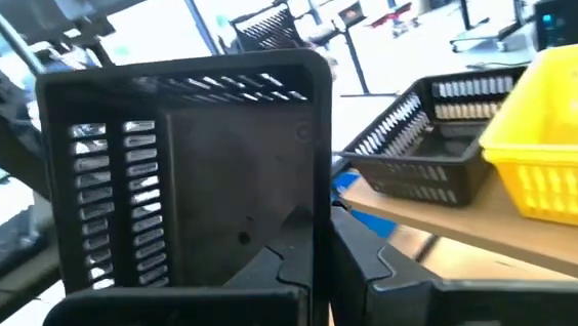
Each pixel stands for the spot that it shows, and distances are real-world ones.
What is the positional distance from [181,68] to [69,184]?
0.073m

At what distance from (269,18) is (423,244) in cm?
260.5

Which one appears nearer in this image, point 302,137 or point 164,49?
point 302,137

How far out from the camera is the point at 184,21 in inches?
134.57

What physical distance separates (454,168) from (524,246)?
0.065 metres

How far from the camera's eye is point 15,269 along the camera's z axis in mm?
746

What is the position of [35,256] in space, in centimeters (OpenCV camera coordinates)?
(-59.8, 22.1, 76.5)

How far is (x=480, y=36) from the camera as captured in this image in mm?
3423

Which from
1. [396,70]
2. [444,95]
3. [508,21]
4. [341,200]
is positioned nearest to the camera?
[341,200]

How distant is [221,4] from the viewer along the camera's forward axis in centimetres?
336.2

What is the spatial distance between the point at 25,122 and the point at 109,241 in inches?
9.32

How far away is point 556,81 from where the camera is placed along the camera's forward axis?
0.286 meters

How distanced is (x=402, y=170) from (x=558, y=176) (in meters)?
0.105

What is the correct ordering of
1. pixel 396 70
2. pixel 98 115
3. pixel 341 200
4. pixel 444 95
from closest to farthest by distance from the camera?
pixel 98 115
pixel 341 200
pixel 444 95
pixel 396 70

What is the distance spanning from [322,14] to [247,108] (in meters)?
3.676

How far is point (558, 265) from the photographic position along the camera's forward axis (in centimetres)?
19.7

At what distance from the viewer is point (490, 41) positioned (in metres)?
3.263

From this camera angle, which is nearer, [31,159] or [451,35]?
[31,159]

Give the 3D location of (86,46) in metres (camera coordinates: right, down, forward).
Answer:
(-0.654, -0.376, 1.049)

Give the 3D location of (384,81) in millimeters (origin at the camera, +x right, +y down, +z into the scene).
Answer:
(1015, -866, 3525)

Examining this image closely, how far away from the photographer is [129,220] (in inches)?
5.96

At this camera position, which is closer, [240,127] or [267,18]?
[240,127]

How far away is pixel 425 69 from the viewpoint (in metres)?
3.396
